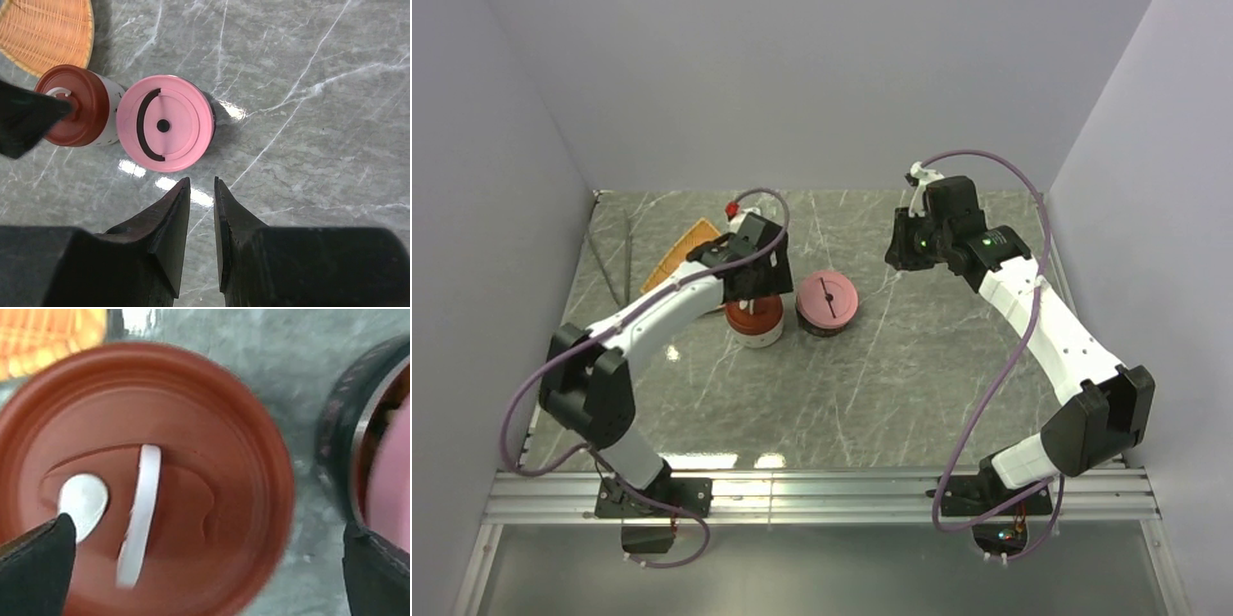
In the real scene, the reddish-brown lid near [204, 428] and the point at [145, 519] are separated by 4 centimetres, point to point.
Comparing the reddish-brown lid near [204, 428] with the point at [346, 434], the object at greater depth is the point at [346, 434].
From the point at [346, 434] to the little white handle near [137, 514] it is 10 centimetres.
The little white handle near [137, 514] sits 17 centimetres from the camera.
In this image, the depth of the point at [186, 440] is roughly 19 centimetres.
The straight-line distance between the point at [256, 587] and the point at [189, 375] is 9 centimetres.
The estimated depth of the point at [189, 375] from the camera is 18 centimetres.
Between the point at [256, 587] and the point at [366, 349], the one that lies farther from the camera is the point at [366, 349].
